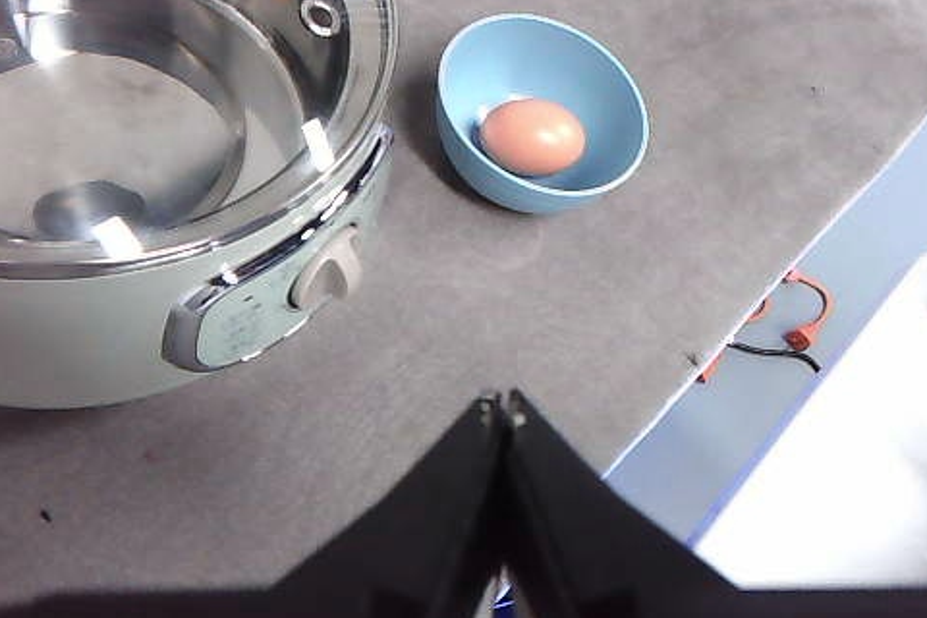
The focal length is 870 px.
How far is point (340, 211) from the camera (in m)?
0.329
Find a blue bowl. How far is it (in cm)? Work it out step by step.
Location: (514, 56)
Edge pixels: (437, 113), (646, 113)
Span in pixels = 646 - 437 = 209 px
Actual span ≈ 11.6 cm
Depth = focal length · actual span / span in pixels = 870 · 11.6 / 209 = 48.3 cm
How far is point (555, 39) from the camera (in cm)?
49.3
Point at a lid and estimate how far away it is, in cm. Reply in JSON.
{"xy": [153, 68], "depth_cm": 42.2}
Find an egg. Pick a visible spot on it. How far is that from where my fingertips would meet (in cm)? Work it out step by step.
Where the fingertips would meet: at (500, 419), depth ≈ 13.3 cm
Egg: at (532, 136), depth ≈ 45.6 cm
Ahead = object depth - fingertip depth = 45.6 - 13.3 = 32.3 cm
Right of the fingertips ≈ 1.6 cm
Down from the fingertips ≈ -8.3 cm
Distance = √(ahead² + right² + down²) = √(32.3² + 1.6² + (-8.3)²) = 33.4 cm
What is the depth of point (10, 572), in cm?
33.9
